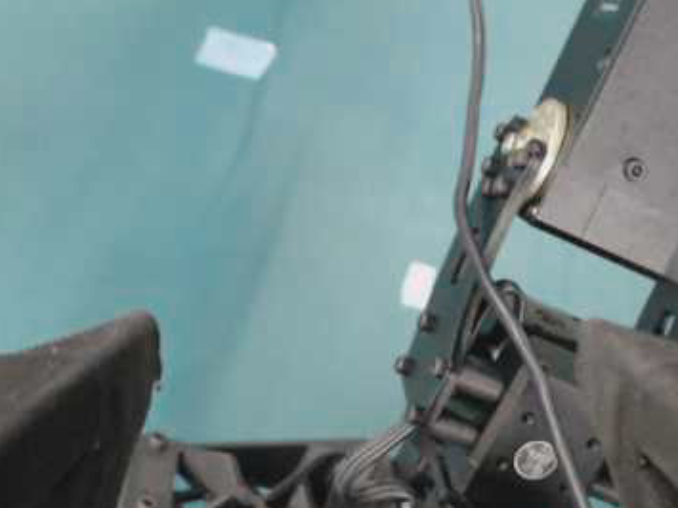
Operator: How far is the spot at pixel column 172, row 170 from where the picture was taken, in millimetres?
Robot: 450 mm
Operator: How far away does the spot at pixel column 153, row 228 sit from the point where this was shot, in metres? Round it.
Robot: 0.44 m
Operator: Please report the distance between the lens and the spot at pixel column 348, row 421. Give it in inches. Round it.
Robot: 17 in
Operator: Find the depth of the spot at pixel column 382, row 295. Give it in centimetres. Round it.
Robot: 45 cm
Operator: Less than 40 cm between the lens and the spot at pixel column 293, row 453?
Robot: yes
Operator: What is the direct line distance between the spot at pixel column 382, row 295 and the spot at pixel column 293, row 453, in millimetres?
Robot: 164 mm
